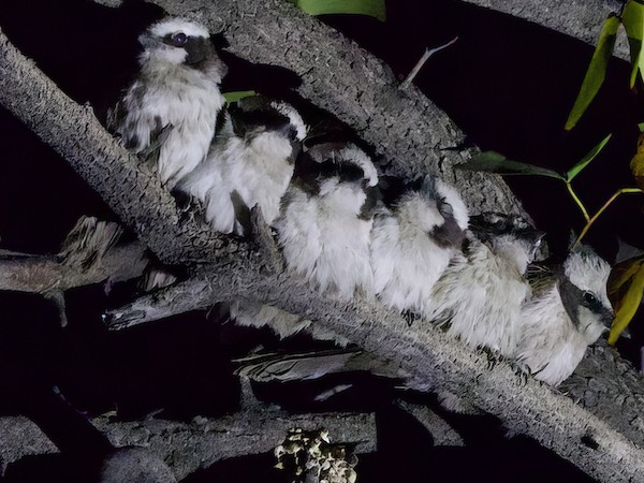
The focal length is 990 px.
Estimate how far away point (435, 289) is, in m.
0.622
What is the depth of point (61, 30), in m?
0.619
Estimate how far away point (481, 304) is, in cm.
62.0
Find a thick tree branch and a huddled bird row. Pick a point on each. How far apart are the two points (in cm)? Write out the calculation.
Thick tree branch: pixel (286, 46), depth: about 61.8 cm
Huddled bird row: pixel (354, 215), depth: about 60.0 cm
Gap in the image plane: about 11.4 cm
Depth gap = 61.8 - 60.0 = 1.8 cm
Straight-line distance = sqrt(gap in the image plane^2 + depth gap^2) = sqrt(11.4^2 + 1.8^2) = 11.5 cm
